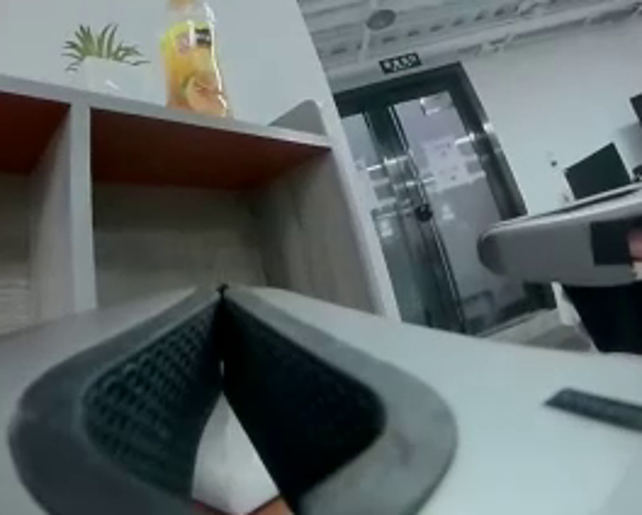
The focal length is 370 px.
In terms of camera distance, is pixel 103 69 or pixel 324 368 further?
pixel 103 69

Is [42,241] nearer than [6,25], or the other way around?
[42,241]

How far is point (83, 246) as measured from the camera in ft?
0.538

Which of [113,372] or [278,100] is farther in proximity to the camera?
[278,100]

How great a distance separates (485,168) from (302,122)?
3.312 m

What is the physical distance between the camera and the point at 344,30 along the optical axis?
2.564m

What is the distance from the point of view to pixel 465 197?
129.32 inches

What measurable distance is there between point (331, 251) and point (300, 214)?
0.053 meters

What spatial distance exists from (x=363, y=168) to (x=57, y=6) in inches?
116.69

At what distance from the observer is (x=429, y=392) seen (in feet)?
0.241

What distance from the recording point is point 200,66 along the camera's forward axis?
0.924 feet

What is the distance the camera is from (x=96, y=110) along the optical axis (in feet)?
0.577

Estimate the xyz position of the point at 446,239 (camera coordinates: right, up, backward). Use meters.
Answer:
(1.061, 0.118, -3.288)

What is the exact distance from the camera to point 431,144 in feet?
10.786

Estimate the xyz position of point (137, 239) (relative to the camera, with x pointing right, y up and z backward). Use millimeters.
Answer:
(-166, 8, -319)

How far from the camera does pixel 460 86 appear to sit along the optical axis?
327.4cm

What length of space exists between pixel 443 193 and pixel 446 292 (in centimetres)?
83.1

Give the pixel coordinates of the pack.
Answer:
[229, 465]
